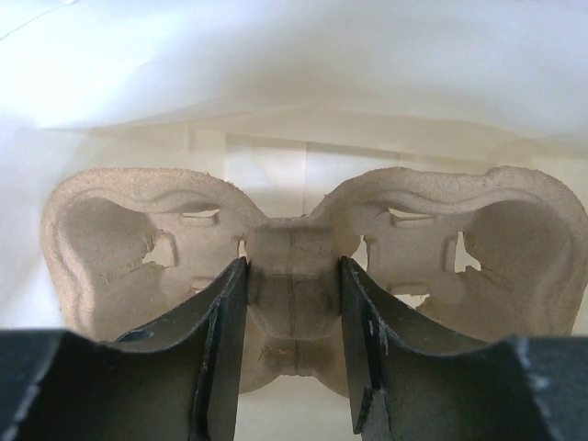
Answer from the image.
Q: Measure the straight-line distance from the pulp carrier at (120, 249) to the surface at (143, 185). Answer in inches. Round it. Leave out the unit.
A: 2
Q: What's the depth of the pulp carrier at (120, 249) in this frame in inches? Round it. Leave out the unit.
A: 6
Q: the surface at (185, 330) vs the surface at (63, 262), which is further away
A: surface at (63, 262)
